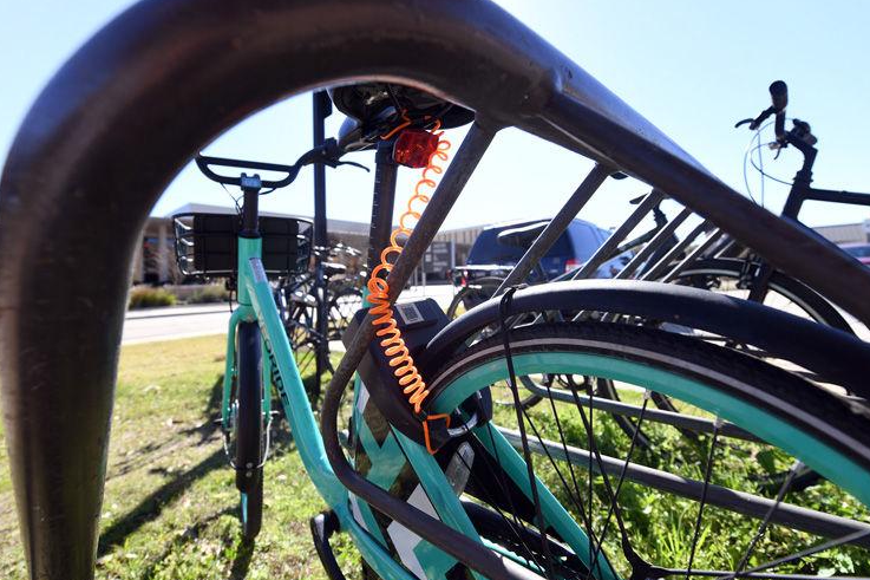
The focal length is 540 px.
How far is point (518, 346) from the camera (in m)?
0.690
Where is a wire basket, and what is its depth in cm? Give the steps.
Location: (222, 243)
Edge pixels: (176, 242), (309, 246)
Span in pixels = √((309 − 176)² + (246 − 242)²) = 133 px
Physical span ≈ 38.2 cm
Distance from the camera = focal length × physical span ÷ span in pixels = 540 × 38.2 ÷ 133 = 155.1 cm
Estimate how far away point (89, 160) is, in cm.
43.1
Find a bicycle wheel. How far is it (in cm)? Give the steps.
Location: (738, 288)
Edge pixels: (617, 423), (795, 279)
Span in pixels = √((795 − 617)² + (423 − 279)²) = 229 px
Physical span ≈ 62.8 cm
Distance from the camera = focal length × physical span ÷ span in pixels = 540 × 62.8 ÷ 229 = 148.1 cm
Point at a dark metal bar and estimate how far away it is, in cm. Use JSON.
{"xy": [730, 500], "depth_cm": 86.3}
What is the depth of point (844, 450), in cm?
53.0
